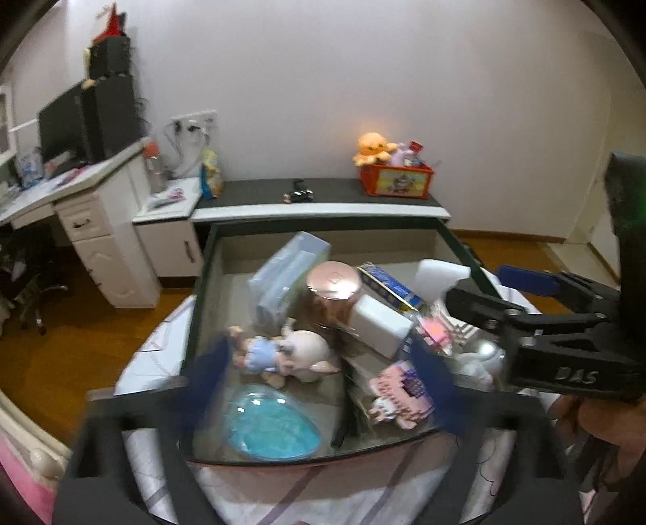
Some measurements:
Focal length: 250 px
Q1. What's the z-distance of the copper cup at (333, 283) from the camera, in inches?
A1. It's about 8.1 inches away.

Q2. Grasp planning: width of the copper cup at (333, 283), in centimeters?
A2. 4.1 centimeters or so.

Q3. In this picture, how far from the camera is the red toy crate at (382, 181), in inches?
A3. Around 42.9 inches.

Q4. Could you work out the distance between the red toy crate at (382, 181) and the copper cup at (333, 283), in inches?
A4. Roughly 39.9 inches in a straight line.

